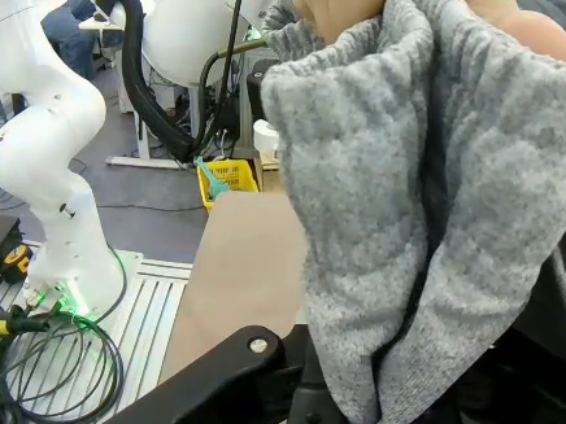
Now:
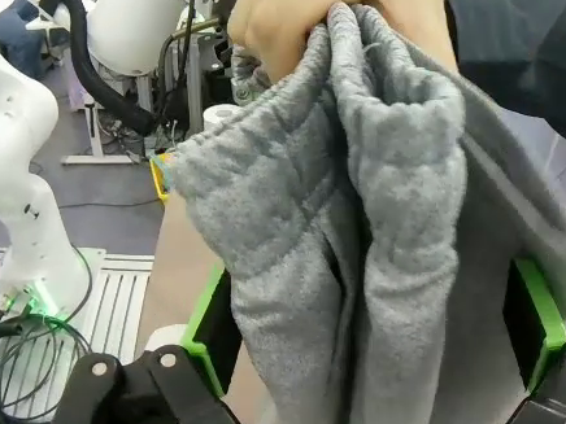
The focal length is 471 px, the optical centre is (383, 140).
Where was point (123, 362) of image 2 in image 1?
[151, 369]
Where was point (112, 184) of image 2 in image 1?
[156, 188]
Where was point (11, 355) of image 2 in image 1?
[35, 351]
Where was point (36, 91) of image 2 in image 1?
[85, 90]
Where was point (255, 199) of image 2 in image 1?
moved
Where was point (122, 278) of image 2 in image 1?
[158, 284]
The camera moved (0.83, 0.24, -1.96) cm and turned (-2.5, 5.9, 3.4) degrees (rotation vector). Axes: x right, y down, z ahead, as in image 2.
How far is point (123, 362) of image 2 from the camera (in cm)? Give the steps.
In image 1: (151, 369)
Lens distortion: too large to triangulate
Estimated depth ≈ 62.5 cm
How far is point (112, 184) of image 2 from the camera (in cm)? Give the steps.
In image 1: (156, 188)
Lens distortion: too large to triangulate
Estimated depth ≈ 220.2 cm
